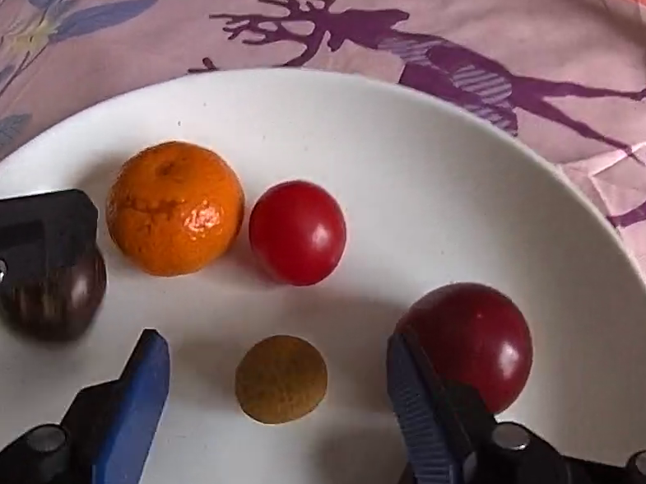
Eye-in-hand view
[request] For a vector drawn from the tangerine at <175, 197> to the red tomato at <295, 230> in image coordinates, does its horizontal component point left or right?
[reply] right
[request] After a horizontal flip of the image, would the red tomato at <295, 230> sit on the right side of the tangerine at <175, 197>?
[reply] no
